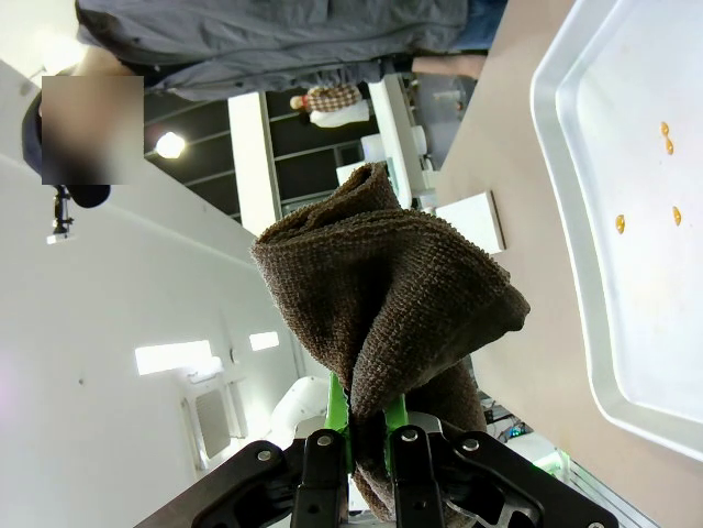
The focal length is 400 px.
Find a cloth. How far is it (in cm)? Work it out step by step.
Pixel: (381, 290)
Edge pixels: (334, 370), (495, 264)
Apparent size = √((495 - 334)² + (370 - 264)²) = 193 px
Physical size ≈ 6.0 cm
Depth = focal length × physical size / apparent size = 400 × 6.0 / 193 = 12.4 cm
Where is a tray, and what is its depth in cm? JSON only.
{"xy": [618, 74], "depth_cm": 24.6}
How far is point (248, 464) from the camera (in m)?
0.092
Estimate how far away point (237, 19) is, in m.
0.498
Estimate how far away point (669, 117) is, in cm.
20.4
